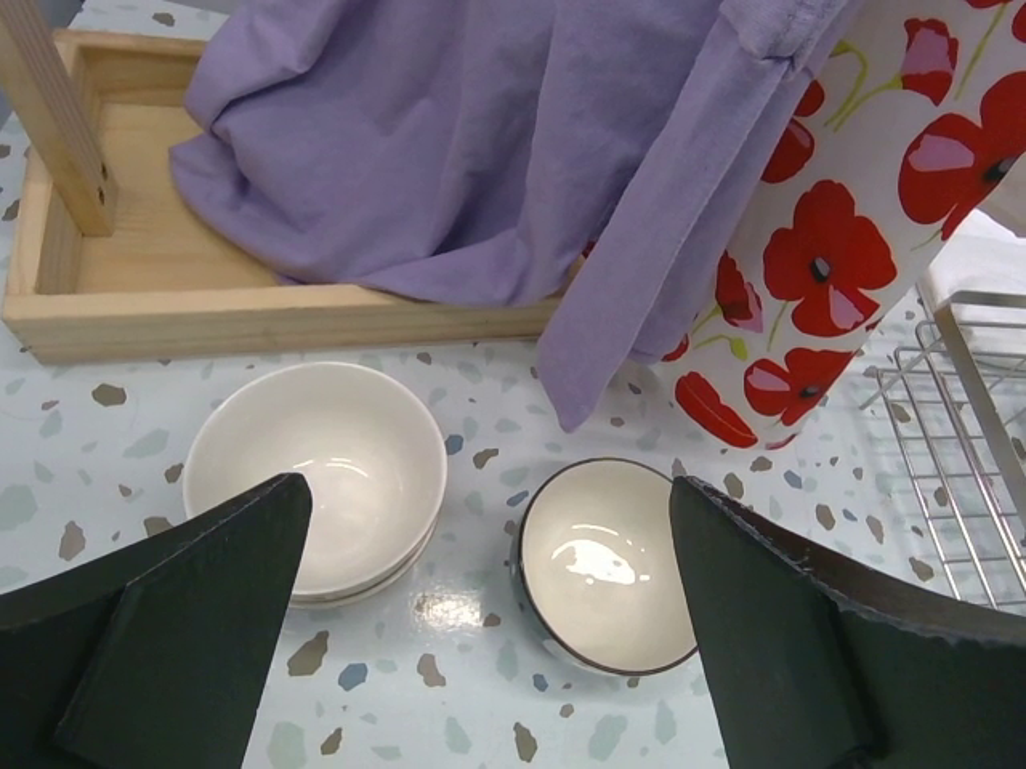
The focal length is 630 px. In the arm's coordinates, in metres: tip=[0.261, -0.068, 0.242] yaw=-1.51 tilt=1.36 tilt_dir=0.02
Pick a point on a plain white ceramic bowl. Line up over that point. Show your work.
Plain white ceramic bowl: at (337, 423)
Spot straight below the gripper: (419, 635)
Gap right in the picture ≈ -0.055 m
Gap up in the picture ≈ 0.097 m
Picture right, in the arm's axes = (cos(yaw), sin(yaw)) = (cos(-1.51), sin(-1.51)) = (0.061, -0.998)
Picture up, in the arm's axes = (-sin(yaw), cos(yaw)) = (0.998, 0.061)
Move = gap right · picture right + gap up · picture up = -0.055 · (0.061, -0.998) + 0.097 · (0.998, 0.061) = (0.093, 0.061) m
Goal = tip + move = (0.261, -0.068) + (0.093, 0.061) = (0.354, -0.007) m
Distance to move = √(0.093² + 0.061²) = 0.111 m
Lined up already (within 0.02 m)? 0.111 ≥ 0.02, so no
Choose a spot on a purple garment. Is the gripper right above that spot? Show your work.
Purple garment: at (436, 151)
Spot straight below the gripper: (419, 635)
Gap right in the picture ≈ -0.019 m (as if seen from straight overhead; perspective puts the point's pixel right of the landing spot)
Gap up in the picture ≈ 0.248 m
Picture right, in the arm's axes = (cos(yaw), sin(yaw)) = (cos(-1.51), sin(-1.51)) = (0.061, -0.998)
Picture up, in the arm's axes = (-sin(yaw), cos(yaw)) = (0.998, 0.061)
Move = gap right · picture right + gap up · picture up = -0.019 · (0.061, -0.998) + 0.248 · (0.998, 0.061) = (0.246, 0.034) m
Goal = tip + move = (0.261, -0.068) + (0.246, 0.034) = (0.507, -0.034) m
Distance to move = √(0.246² + 0.034²) = 0.248 m
Lined up (within 0.02 m)? 0.248 ≥ 0.02, so no
